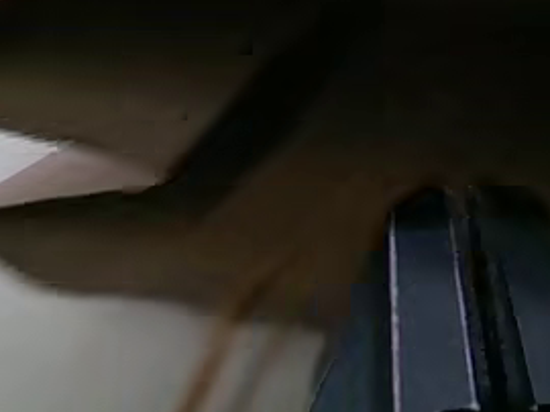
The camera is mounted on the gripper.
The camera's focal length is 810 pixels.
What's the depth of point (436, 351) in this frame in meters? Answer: 0.066 meters
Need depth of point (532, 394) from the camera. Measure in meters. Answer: 0.061 meters
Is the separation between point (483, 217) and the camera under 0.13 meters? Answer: Yes
